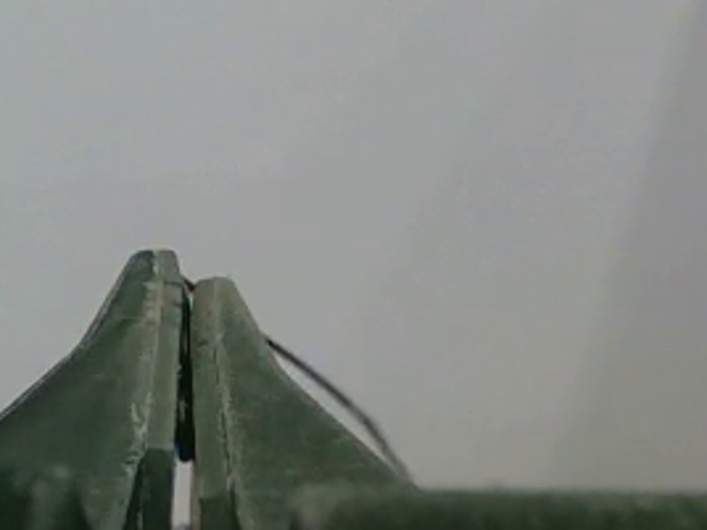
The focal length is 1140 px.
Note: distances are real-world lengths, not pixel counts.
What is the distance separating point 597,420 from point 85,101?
420mm

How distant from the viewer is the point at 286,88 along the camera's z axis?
2.454 ft

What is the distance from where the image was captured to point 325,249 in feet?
2.502

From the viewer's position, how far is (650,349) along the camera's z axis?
85.5 centimetres

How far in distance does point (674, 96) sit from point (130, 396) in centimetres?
80.3

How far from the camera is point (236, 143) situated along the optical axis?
2.425ft

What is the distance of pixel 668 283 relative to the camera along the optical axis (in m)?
0.857

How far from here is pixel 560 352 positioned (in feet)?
2.720

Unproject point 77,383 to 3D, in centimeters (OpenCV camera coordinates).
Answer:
(-2.4, 1.0, 9.9)

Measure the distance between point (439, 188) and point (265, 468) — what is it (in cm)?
71.0

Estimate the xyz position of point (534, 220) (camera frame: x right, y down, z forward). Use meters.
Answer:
(0.121, -0.033, 0.816)

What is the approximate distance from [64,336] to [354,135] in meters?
0.232

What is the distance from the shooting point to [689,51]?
2.792 feet

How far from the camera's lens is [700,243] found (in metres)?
0.864

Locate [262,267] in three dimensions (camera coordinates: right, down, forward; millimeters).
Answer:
(-62, 1, 748)

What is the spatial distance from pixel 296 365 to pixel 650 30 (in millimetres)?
351

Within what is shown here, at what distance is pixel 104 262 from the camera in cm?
72.0
